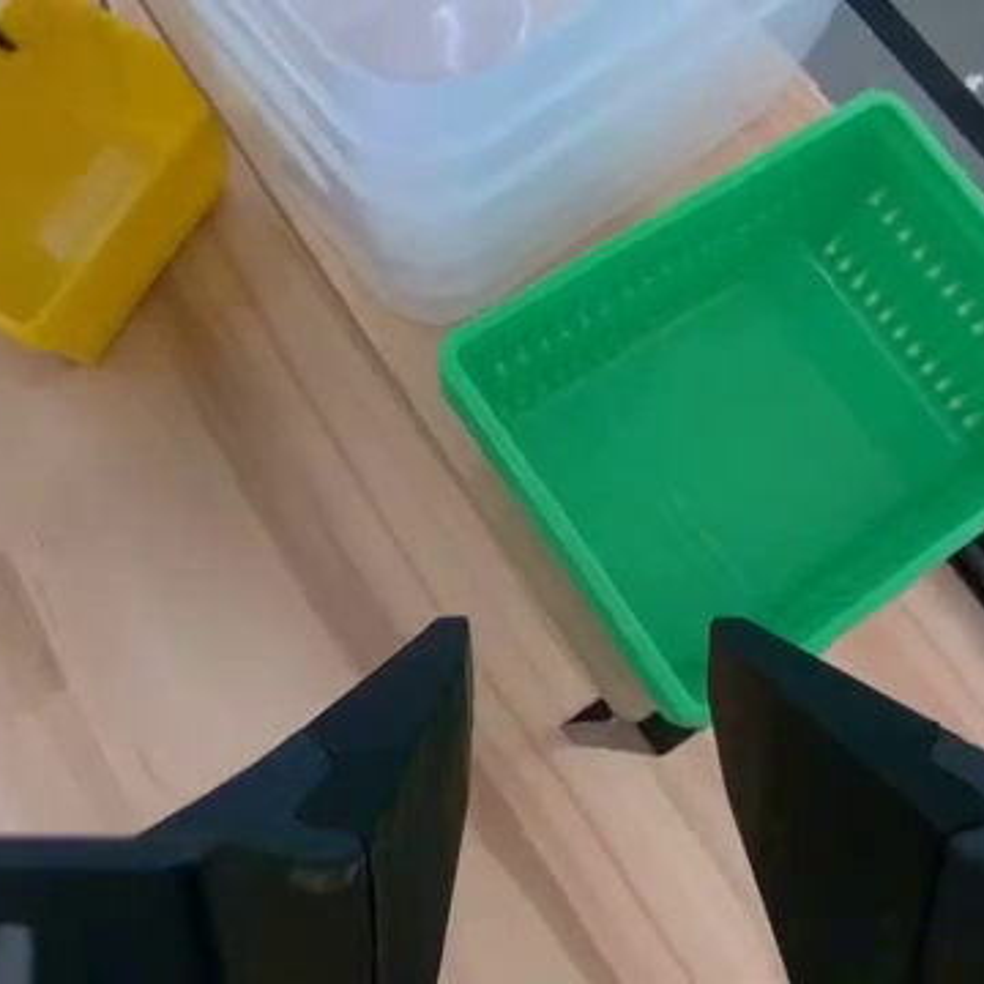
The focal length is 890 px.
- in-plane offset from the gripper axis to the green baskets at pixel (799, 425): Right 0.08 m; down 0.02 m.
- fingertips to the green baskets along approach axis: 0.17 m.
